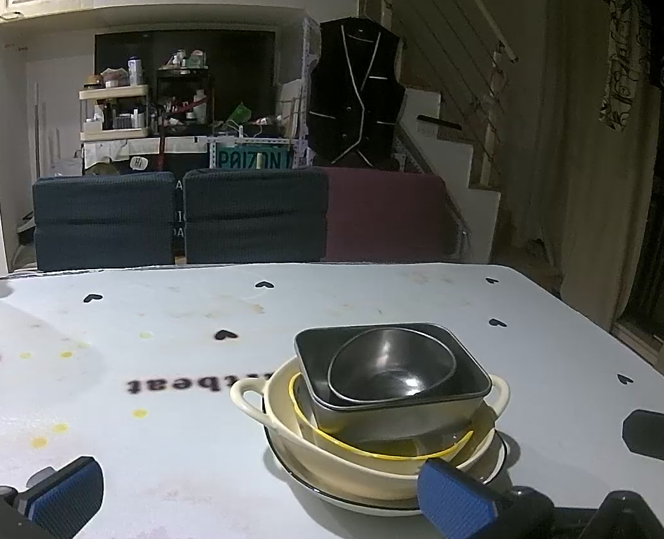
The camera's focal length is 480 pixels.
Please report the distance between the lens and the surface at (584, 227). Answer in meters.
2.82 meters
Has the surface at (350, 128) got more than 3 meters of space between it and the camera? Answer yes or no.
no
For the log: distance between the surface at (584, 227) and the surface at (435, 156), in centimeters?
120 centimeters
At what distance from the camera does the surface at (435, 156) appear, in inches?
96 inches
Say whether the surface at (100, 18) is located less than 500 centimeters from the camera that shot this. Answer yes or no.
yes
